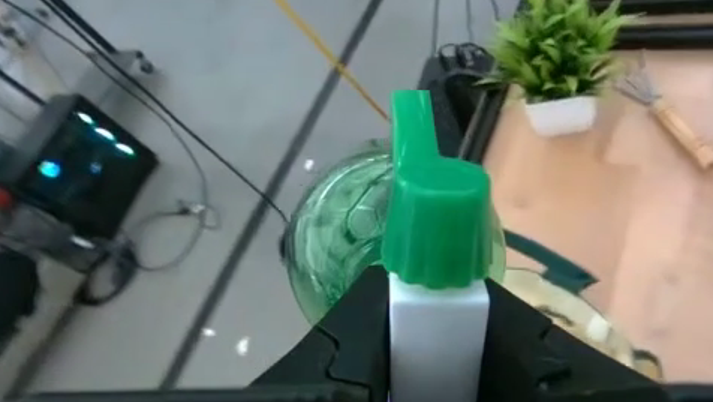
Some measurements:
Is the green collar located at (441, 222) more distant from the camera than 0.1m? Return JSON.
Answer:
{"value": false}
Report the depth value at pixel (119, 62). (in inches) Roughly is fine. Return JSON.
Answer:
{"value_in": 114}
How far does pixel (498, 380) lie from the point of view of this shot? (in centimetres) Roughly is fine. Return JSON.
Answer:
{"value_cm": 7}
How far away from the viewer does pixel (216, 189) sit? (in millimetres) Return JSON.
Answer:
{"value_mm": 2088}
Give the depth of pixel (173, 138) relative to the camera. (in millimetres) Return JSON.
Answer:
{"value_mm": 2435}
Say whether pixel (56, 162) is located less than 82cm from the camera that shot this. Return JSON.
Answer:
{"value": false}
